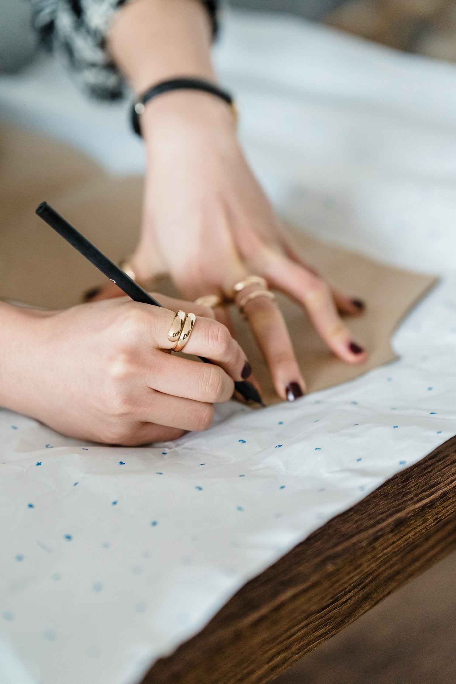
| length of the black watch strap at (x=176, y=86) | 2.5 in |
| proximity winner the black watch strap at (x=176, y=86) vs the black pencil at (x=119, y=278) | The black pencil |
